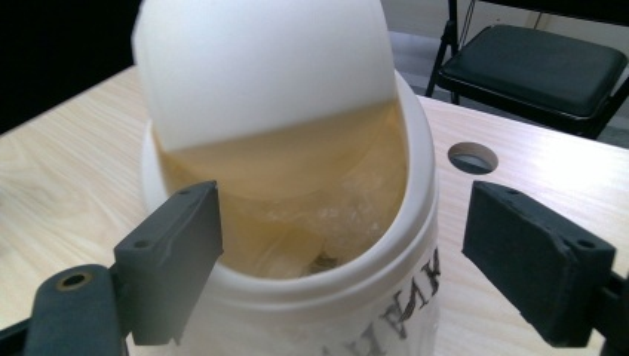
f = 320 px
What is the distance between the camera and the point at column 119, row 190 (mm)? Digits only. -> 352
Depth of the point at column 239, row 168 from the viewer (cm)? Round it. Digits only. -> 13
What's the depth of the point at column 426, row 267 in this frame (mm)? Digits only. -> 143
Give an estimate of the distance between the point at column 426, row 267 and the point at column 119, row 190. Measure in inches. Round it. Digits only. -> 13
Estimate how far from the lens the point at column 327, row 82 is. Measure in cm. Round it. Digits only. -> 11
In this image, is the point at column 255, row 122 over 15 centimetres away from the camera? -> No
